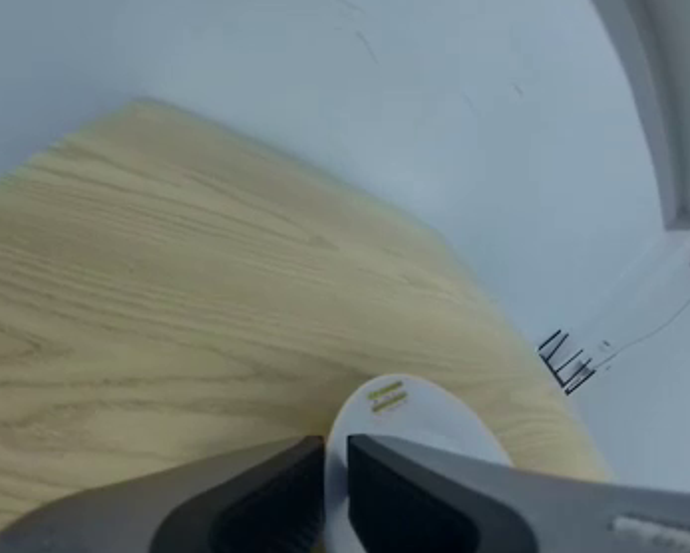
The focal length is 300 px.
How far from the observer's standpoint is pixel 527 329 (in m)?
1.09

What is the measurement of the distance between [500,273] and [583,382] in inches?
33.12

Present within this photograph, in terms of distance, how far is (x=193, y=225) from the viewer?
192mm

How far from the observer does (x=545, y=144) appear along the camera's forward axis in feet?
1.84

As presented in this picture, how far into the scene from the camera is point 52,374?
3.14 inches

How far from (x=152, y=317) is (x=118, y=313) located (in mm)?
16

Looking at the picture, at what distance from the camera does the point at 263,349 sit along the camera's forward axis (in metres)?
0.15

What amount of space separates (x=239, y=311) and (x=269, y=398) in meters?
0.05

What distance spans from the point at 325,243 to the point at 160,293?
0.536ft

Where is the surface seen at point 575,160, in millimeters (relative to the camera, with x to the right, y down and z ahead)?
(556, -279, 608)

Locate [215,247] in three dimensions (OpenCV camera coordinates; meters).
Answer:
(-0.086, -0.020, 0.188)

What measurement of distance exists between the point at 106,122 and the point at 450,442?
1.279ft

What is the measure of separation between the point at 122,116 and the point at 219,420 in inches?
12.99

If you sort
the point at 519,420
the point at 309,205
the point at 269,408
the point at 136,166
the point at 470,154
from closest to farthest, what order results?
the point at 269,408 < the point at 136,166 < the point at 519,420 < the point at 309,205 < the point at 470,154

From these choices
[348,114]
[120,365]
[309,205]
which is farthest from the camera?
[348,114]

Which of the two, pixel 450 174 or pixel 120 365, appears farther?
pixel 450 174

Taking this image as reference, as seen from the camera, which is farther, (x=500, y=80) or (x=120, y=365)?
(x=500, y=80)

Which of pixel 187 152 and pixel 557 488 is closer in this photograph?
pixel 557 488

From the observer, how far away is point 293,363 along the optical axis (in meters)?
0.15

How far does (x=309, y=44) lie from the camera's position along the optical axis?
358 mm

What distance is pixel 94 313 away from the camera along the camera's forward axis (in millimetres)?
108

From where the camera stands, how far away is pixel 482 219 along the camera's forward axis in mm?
654

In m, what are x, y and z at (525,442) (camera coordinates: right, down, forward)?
(0.155, 0.139, 0.216)
